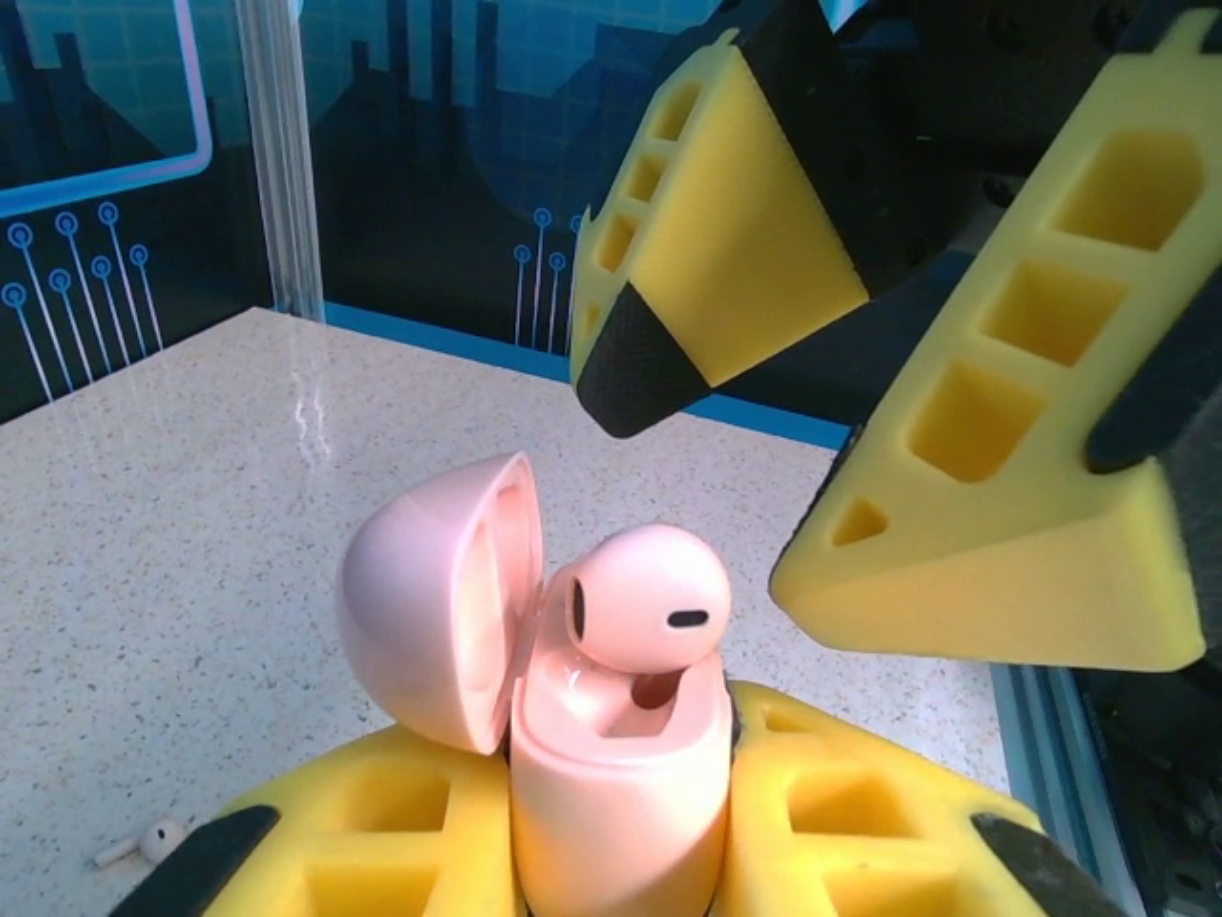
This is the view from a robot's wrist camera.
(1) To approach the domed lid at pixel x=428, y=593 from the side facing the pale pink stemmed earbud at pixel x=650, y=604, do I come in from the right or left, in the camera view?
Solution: Right
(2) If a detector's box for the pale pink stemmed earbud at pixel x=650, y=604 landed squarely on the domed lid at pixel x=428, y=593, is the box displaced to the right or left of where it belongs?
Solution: Left
